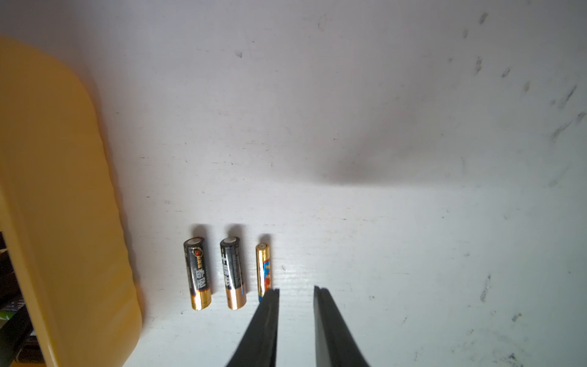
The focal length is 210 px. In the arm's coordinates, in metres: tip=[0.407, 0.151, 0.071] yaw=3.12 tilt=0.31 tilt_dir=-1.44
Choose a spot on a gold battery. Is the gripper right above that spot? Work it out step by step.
Gold battery: at (200, 293)
Going straight down, the gripper lands at: (297, 243)
Gap right in the image ≈ -0.069 m
Gap up in the image ≈ -0.034 m
Image right, in the arm's axes = (cos(yaw), sin(yaw)) = (cos(3.12), sin(3.12)) = (-1.000, 0.022)
Image up, in the arm's axes = (-sin(yaw), cos(yaw)) = (-0.022, -1.000)
Move = gap right × image right + gap up × image up = -0.069 × (-1.000, 0.022) + (-0.034) × (-0.022, -1.000) = (0.070, 0.032) m
New position = tip + move = (0.407, 0.151) + (0.070, 0.032) = (0.477, 0.183) m
Distance to move = √(0.070² + 0.032²) = 0.077 m
Lined up (within 0.02 m)? 0.077 ≥ 0.02, so no
